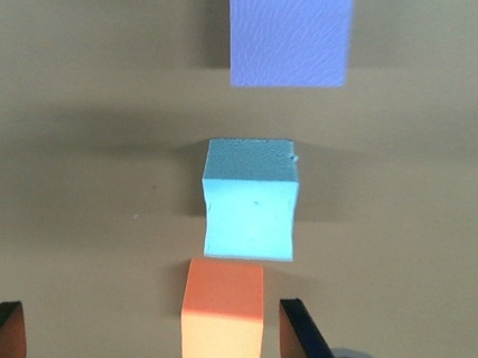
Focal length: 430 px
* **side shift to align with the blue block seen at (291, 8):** 7 centimeters to the right
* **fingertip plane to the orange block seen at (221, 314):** 16 centimeters
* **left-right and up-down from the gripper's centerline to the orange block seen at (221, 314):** 4 centimeters to the right and 9 centimeters down
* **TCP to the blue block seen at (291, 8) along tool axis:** 6 centimeters
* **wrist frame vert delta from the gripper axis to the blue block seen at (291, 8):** 12 centimeters up
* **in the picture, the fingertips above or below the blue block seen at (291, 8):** below
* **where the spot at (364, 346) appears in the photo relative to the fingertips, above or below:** below
